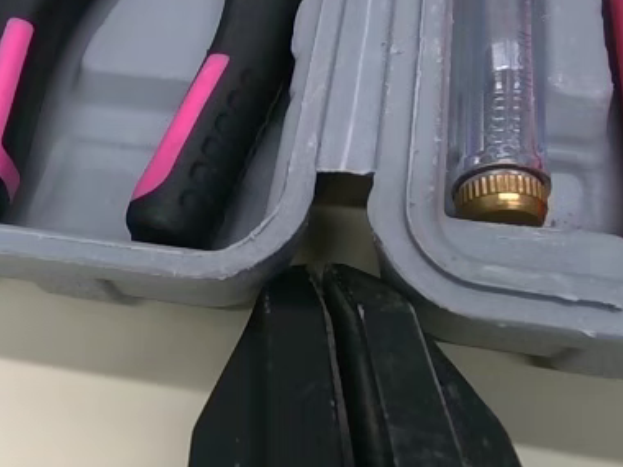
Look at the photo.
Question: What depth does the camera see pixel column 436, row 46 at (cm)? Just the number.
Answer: 9

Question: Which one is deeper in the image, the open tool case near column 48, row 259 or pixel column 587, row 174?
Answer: pixel column 587, row 174

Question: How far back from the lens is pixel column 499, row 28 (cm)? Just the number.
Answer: 10

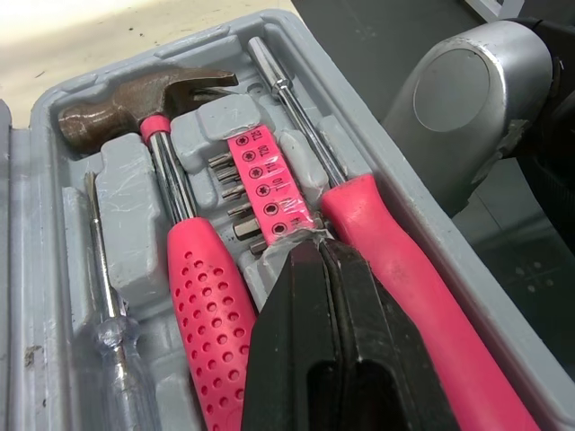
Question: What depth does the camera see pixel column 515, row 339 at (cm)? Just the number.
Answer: 9

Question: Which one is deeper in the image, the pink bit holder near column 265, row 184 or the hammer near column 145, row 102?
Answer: hammer

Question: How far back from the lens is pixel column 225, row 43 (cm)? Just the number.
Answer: 15

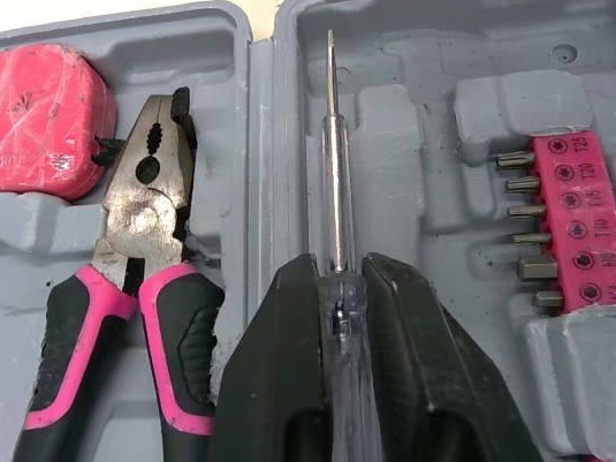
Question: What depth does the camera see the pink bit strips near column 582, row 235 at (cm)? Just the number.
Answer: 11

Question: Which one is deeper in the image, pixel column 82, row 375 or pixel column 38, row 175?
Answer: pixel column 38, row 175

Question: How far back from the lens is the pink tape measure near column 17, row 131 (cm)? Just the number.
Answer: 15

